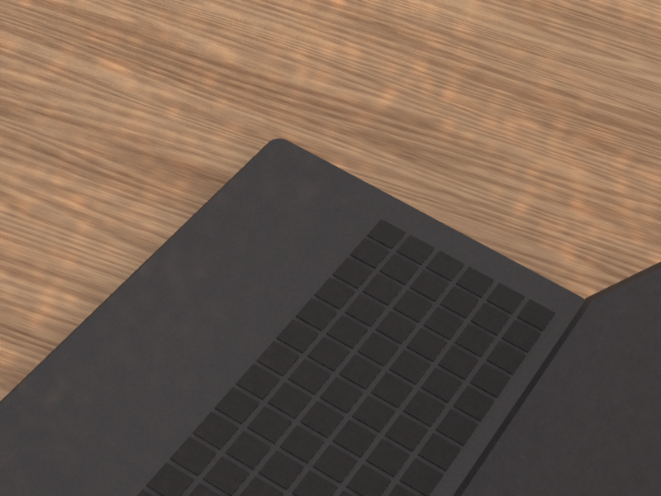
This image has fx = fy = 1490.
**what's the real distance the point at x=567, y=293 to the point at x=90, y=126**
Just about 29.2 cm.

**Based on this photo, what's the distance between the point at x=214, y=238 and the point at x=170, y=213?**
Close to 3.9 cm.

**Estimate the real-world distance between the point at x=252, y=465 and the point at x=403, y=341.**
Just about 11.7 cm.

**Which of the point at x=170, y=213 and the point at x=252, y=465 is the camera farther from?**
Looks like the point at x=170, y=213.

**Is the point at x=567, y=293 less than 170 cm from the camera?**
Yes

